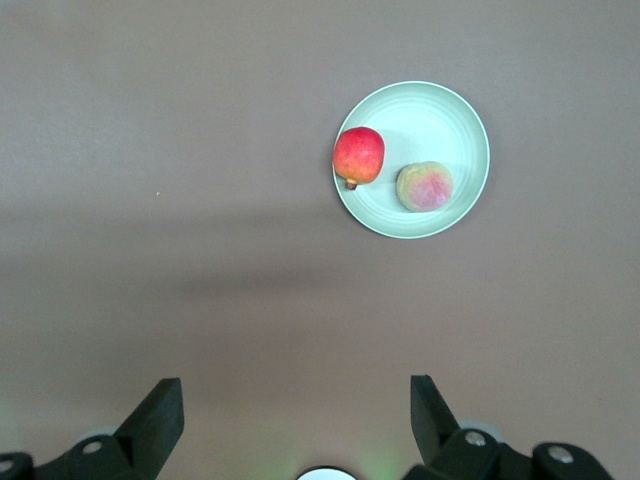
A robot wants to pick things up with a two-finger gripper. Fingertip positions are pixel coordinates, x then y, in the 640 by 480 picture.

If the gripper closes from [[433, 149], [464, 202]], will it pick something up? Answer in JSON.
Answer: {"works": false, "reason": "slips"}

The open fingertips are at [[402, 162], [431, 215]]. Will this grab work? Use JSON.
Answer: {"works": true}

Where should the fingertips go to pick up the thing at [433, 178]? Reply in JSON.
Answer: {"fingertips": [[409, 214], [438, 158]]}

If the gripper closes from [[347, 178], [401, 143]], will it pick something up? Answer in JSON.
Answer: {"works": false, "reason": "slips"}

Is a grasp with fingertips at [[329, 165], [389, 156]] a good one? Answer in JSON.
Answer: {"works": true}

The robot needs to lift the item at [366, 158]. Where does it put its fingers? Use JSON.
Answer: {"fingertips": [[333, 173], [385, 136]]}

